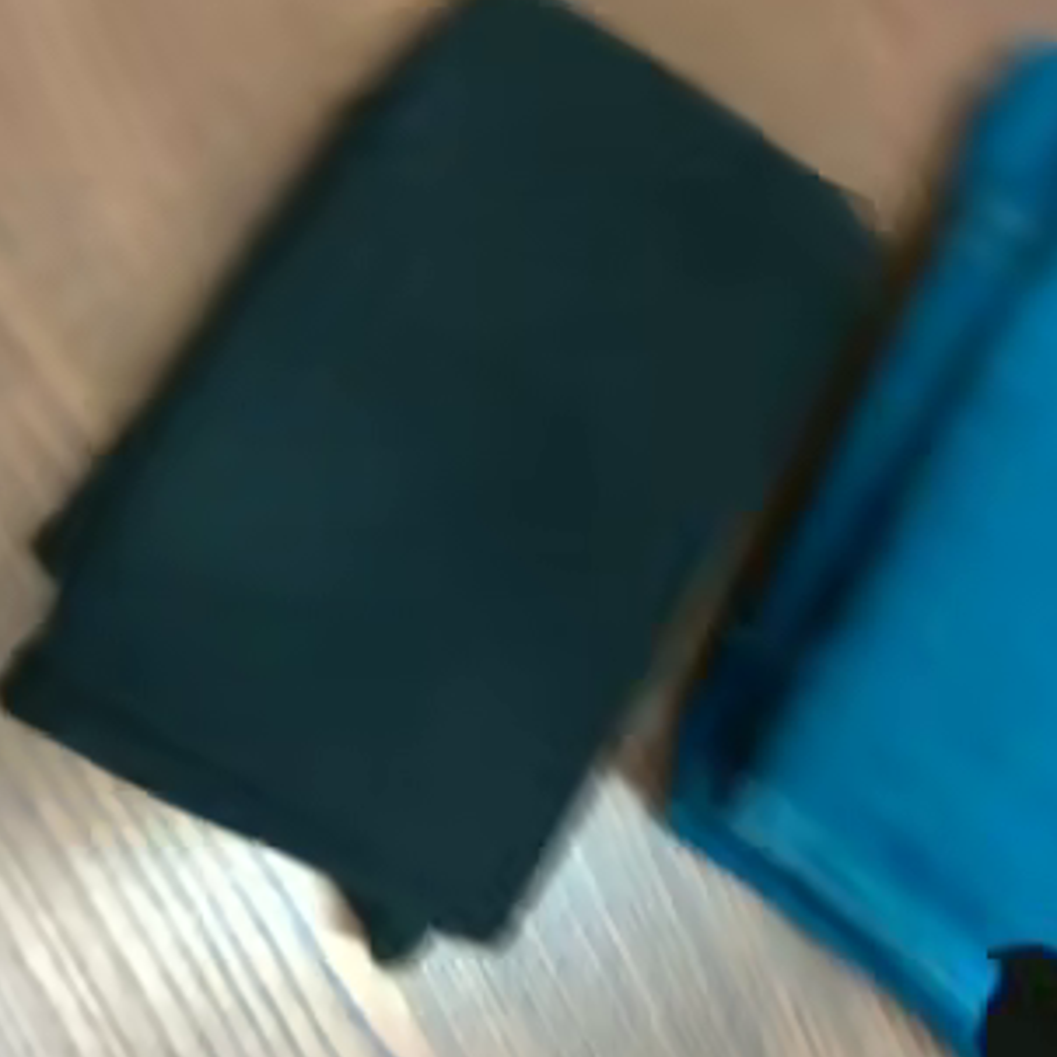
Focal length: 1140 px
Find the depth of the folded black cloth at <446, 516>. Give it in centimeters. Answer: Somewhere near 28.5 centimeters.
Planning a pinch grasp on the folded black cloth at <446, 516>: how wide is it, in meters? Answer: That'd be about 0.143 meters.
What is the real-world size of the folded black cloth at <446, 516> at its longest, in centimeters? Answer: It comes to about 23.1 centimeters.
